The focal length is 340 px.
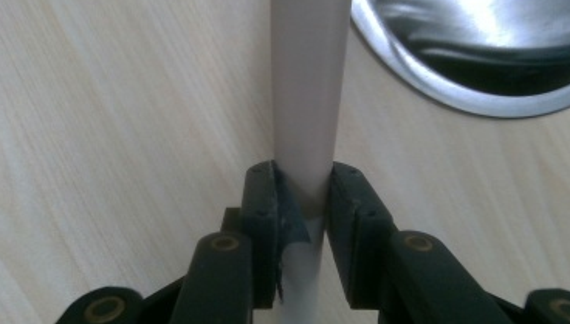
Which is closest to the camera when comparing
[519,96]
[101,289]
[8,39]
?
[101,289]

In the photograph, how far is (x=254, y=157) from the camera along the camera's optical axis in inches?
5.11

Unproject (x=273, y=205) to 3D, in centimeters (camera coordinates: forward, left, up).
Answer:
(7.9, 0.3, -1.0)

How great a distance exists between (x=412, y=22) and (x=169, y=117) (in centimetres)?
10.2

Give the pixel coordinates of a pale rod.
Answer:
(309,79)

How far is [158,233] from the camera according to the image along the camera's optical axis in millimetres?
125

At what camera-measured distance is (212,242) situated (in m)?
0.07

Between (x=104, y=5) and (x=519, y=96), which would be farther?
(x=519, y=96)

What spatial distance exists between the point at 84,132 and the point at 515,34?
174mm

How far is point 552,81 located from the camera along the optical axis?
0.473ft

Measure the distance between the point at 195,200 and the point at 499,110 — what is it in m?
0.13

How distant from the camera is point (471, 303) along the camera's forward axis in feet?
0.18

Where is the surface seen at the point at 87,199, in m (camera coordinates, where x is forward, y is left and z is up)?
(0.121, 0.074, -0.014)

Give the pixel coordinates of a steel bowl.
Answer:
(476, 42)

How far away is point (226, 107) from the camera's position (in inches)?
5.05

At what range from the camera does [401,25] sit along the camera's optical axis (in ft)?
0.44

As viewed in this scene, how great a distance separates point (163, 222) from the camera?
0.410 feet

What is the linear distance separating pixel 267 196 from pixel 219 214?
51mm

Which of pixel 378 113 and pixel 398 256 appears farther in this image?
pixel 378 113
